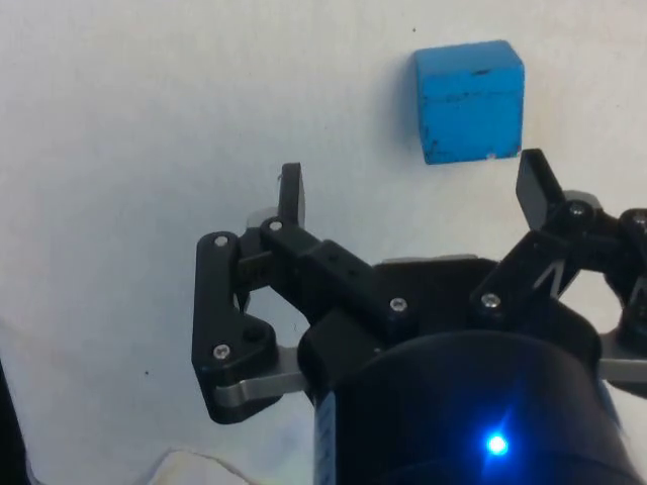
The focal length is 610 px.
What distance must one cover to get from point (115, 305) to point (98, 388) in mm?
91

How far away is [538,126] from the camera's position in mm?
364

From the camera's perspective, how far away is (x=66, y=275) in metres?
0.45

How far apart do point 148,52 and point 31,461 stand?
0.41 m

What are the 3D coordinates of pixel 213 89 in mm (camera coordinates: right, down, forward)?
(-67, -98, 369)

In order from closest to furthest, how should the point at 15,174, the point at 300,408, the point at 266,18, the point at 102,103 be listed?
the point at 266,18, the point at 102,103, the point at 15,174, the point at 300,408

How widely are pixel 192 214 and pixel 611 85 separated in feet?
0.88

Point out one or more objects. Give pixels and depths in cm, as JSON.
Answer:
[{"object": "blue block", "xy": [468, 99], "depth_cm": 30.8}]

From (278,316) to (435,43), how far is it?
0.22 meters

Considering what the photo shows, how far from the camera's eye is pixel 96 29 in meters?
0.36

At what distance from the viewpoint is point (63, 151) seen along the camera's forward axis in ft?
1.31

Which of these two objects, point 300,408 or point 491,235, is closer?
point 491,235

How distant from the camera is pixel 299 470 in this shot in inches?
21.30

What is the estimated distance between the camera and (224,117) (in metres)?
0.38

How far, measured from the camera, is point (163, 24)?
353 millimetres

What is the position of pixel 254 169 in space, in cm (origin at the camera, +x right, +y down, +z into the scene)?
(-4.6, -5.4, 39.4)

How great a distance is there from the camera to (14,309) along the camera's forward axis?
473mm

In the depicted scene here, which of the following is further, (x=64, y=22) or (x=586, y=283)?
(x=586, y=283)
